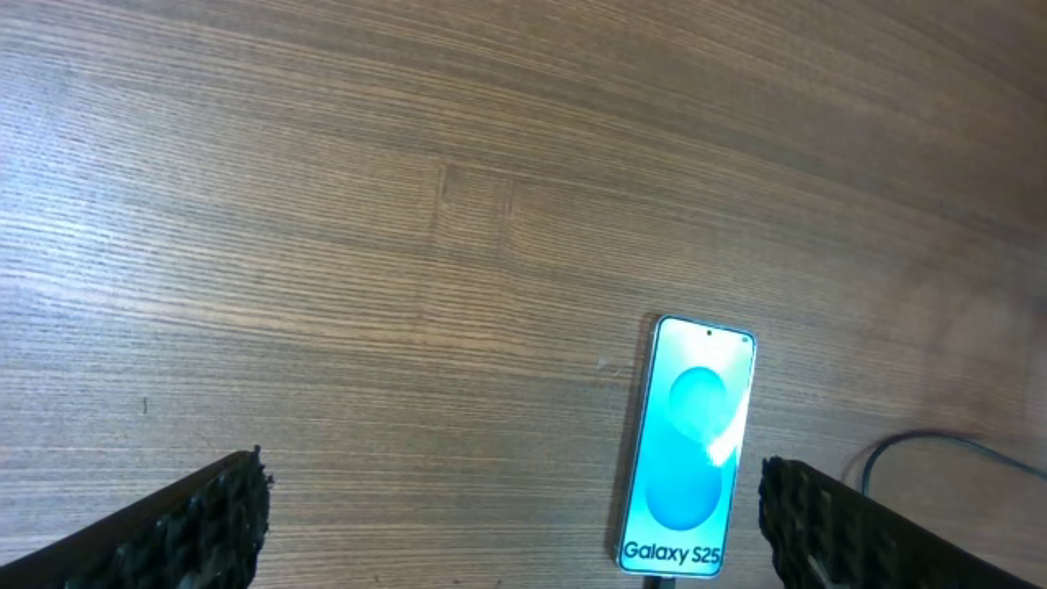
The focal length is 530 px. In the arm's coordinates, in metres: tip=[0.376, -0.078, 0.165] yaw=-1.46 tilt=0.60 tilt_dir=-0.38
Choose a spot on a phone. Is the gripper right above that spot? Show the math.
Phone: at (704, 354)
Spot straight below the gripper: (411, 383)
Gap right in the image ~ 0.168 m
Gap up in the image ~ 0.015 m
Image right, in the arm's axes = (cos(yaw), sin(yaw)) = (cos(-1.46), sin(-1.46)) = (0.111, -0.994)
Image up, in the arm's axes = (-sin(yaw), cos(yaw)) = (0.994, 0.111)
Move = gap right * image right + gap up * image up = 0.168 * (0.111, -0.994) + 0.015 * (0.994, 0.111) = (0.034, -0.165) m
New position = tip + move = (0.376, -0.078) + (0.034, -0.165) = (0.410, -0.243) m
Distance to move = sqrt(0.034**2 + (-0.165)**2) = 0.168 m
Lined up (within 0.02 m)? 0.168 >= 0.02, so no
